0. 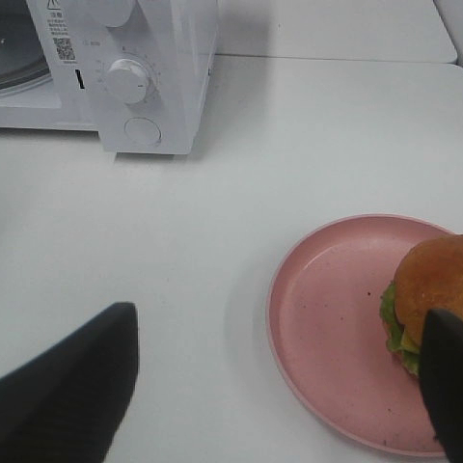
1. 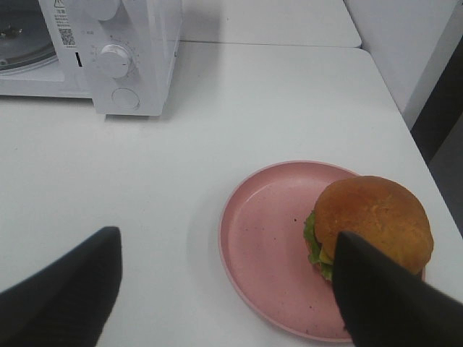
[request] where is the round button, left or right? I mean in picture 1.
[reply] left
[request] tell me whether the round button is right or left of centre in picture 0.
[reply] left
